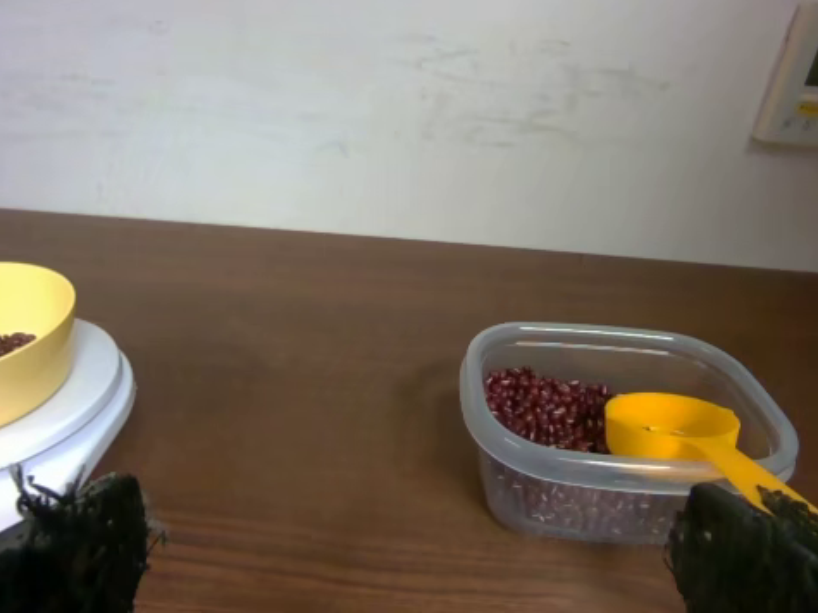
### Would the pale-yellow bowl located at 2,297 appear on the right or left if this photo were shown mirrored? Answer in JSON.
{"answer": "right"}

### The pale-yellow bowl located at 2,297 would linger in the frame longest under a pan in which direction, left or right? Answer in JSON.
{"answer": "left"}

